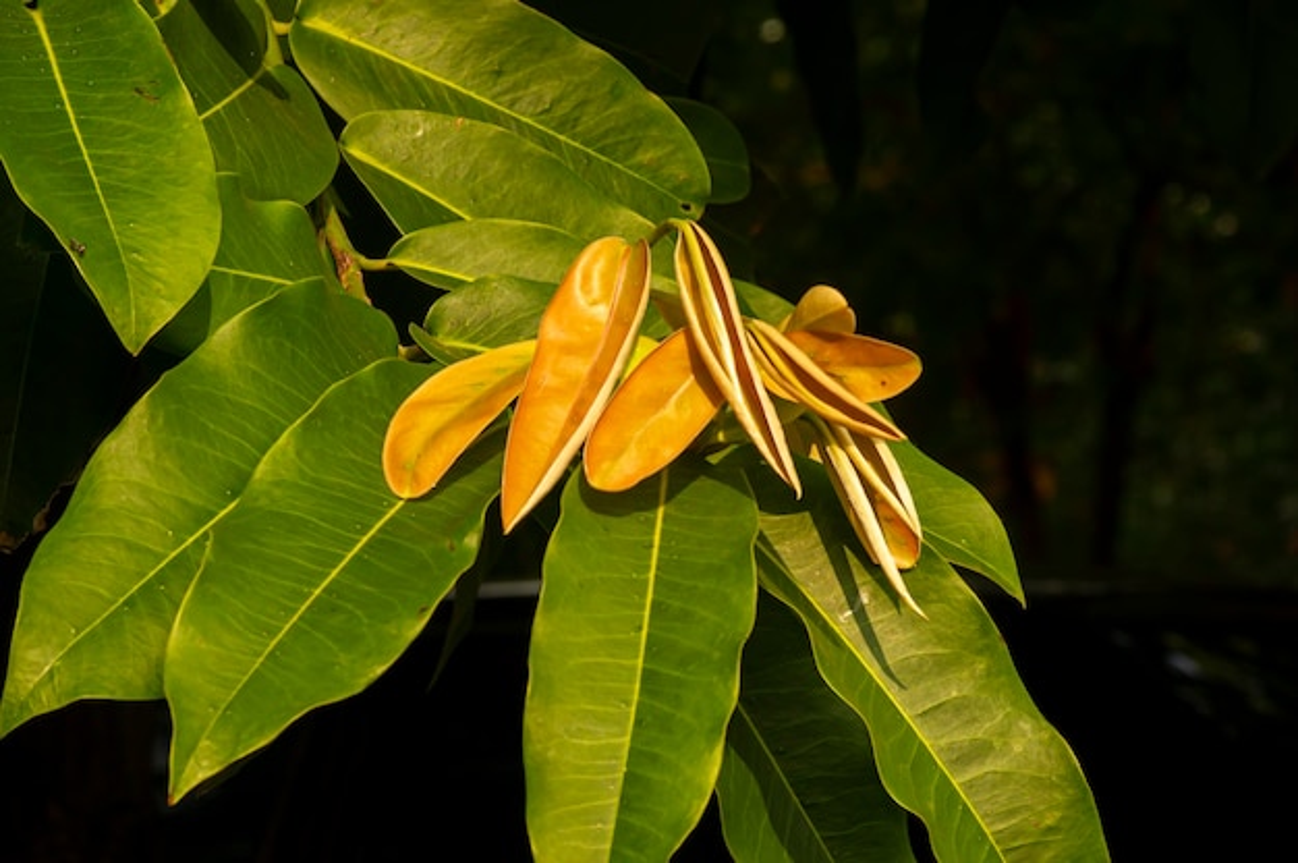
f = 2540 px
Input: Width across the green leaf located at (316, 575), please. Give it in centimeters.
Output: Something like 5.7cm.
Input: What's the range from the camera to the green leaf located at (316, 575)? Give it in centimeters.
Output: It's roughly 66.5cm from the lens.
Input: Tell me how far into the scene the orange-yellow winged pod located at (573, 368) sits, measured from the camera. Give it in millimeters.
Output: Approximately 664mm.
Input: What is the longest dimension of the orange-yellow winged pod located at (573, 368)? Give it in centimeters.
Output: I'd say 8.1cm.
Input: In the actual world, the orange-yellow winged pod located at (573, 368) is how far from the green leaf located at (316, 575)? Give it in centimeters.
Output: ~8.6cm
